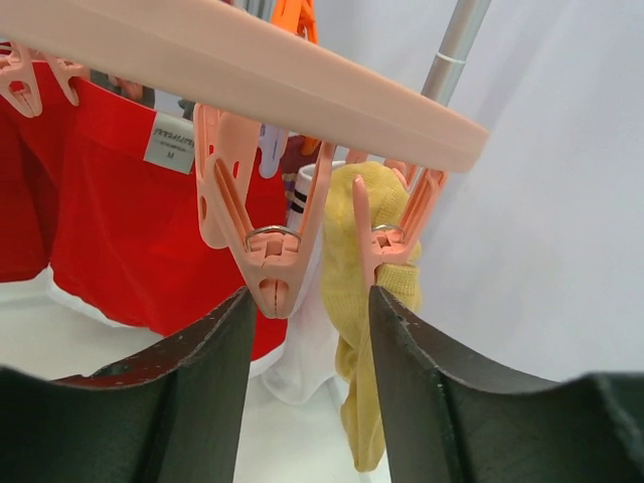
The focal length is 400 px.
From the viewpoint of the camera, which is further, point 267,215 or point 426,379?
point 267,215

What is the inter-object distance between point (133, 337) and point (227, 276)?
198mm

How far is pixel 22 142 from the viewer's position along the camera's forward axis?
302mm

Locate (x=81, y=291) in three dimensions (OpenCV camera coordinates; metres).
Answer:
(-0.216, 0.042, 0.350)

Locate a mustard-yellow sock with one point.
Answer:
[362,291]

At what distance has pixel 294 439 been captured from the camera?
406mm

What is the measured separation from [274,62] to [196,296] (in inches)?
11.02

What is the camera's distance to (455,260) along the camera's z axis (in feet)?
1.344

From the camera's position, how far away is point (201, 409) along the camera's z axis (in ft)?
0.263

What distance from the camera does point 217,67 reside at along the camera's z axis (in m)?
0.065

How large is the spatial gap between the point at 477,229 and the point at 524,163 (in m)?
0.075

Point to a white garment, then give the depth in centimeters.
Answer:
(301, 356), 39.5 centimeters

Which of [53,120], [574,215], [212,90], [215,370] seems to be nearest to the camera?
[212,90]

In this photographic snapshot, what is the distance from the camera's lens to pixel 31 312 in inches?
16.72

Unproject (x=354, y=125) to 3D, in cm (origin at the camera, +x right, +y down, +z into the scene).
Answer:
(0.7, -2.6, 8.5)

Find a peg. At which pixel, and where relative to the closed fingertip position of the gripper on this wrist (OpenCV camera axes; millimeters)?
(391, 245), offset (32, -20, 13)

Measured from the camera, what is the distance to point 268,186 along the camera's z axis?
0.281 m

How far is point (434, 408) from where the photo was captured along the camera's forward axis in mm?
67

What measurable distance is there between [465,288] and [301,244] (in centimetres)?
32.7

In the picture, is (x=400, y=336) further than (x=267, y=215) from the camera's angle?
No
